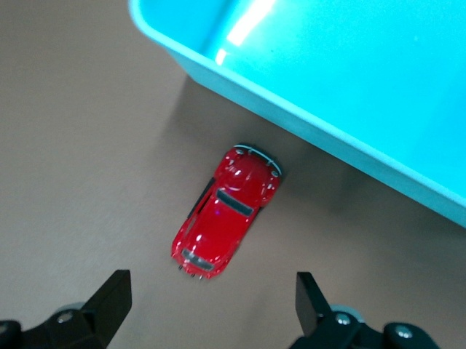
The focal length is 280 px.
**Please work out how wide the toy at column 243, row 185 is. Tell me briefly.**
Close to 0.044 metres.

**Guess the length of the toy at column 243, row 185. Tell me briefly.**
Estimated 0.113 metres.

